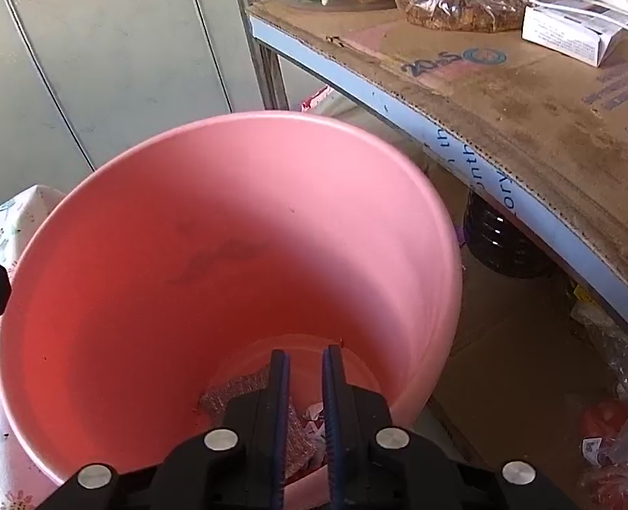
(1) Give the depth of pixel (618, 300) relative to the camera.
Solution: 6.1 inches
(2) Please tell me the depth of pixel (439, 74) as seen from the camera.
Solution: 9.4 inches
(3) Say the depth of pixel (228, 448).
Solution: 3.0 inches
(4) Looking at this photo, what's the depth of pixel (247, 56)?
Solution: 37.2 inches
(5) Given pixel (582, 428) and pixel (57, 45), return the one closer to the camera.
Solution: pixel (582, 428)
